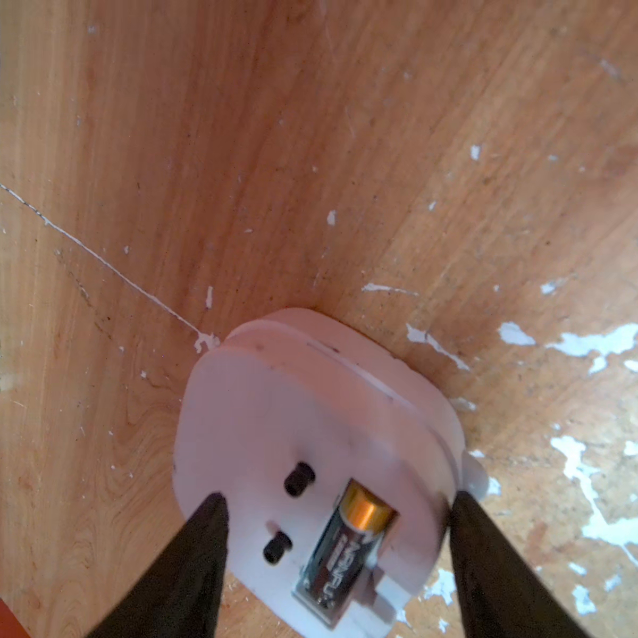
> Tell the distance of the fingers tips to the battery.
1.7 centimetres.
